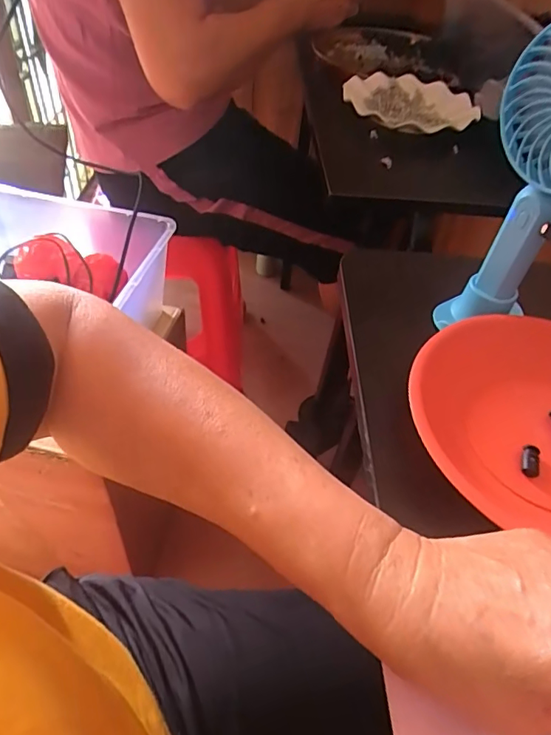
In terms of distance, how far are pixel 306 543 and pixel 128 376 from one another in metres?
0.124

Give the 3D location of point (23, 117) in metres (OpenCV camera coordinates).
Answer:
(-0.560, -0.555, 1.104)

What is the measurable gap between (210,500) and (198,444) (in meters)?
0.028

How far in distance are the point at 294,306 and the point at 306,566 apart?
1.444 meters

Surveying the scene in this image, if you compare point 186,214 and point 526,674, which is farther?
point 186,214

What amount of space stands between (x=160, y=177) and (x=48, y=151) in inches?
15.31

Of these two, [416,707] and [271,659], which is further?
[271,659]

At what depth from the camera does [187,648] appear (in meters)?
0.353

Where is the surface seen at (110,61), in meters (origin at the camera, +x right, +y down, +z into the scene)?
(-0.234, -0.434, 0.705)

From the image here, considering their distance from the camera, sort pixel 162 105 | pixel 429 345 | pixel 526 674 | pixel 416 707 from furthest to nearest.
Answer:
pixel 162 105 → pixel 429 345 → pixel 416 707 → pixel 526 674

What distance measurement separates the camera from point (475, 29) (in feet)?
2.861

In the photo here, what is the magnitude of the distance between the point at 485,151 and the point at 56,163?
87.8cm

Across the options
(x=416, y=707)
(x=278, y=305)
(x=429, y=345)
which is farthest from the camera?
(x=278, y=305)

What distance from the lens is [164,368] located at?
267 millimetres

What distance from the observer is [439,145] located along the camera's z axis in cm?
64.8

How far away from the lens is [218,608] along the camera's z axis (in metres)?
0.395

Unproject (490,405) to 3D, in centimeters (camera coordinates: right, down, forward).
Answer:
(14.7, 2.6, 34.0)

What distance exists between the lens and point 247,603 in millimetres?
406

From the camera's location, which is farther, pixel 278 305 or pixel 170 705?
pixel 278 305

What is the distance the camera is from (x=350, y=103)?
67.2 cm

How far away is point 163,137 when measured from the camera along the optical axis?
785 mm

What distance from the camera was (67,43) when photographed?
693mm

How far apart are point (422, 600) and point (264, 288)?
58.41 inches
